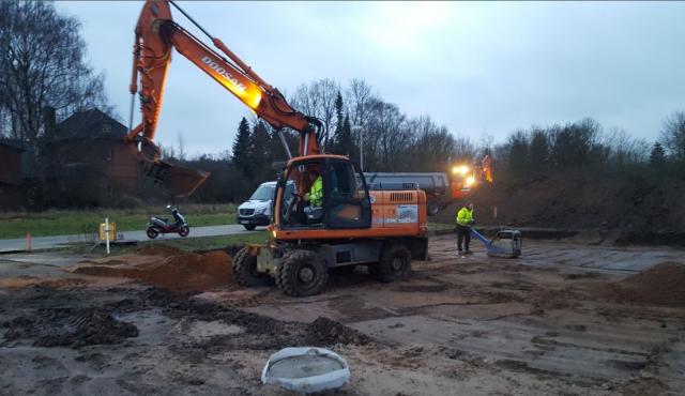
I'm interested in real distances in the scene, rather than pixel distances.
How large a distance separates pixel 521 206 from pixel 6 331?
25.7m

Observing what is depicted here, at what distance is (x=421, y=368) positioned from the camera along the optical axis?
5816 millimetres

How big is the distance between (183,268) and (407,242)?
4.90 meters

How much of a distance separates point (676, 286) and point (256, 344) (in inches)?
306

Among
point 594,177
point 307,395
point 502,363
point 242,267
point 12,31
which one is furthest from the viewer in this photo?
point 12,31

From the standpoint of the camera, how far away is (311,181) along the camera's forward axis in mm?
11031

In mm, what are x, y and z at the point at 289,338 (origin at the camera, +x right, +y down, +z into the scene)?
(-660, 1752, 6941)

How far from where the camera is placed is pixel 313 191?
1072cm

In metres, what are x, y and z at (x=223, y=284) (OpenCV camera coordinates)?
(-2.44, 1.76, 11.41)

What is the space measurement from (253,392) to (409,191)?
742cm

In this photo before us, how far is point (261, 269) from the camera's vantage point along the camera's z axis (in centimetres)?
1072

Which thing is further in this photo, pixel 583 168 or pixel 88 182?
pixel 88 182

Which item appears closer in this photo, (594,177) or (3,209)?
(594,177)

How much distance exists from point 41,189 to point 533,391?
43881mm

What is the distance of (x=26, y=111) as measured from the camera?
39.7 m

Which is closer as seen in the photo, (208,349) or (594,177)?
(208,349)

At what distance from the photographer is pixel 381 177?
29.2 meters

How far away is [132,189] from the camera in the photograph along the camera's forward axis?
48.3m

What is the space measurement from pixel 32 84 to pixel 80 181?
7602 millimetres

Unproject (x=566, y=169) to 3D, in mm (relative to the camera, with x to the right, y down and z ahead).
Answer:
(12756, -1614, 31719)

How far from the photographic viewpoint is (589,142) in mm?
35812

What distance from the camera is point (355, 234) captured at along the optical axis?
1083cm

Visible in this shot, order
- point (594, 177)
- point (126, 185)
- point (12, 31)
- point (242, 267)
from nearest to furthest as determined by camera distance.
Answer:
point (242, 267) → point (594, 177) → point (12, 31) → point (126, 185)
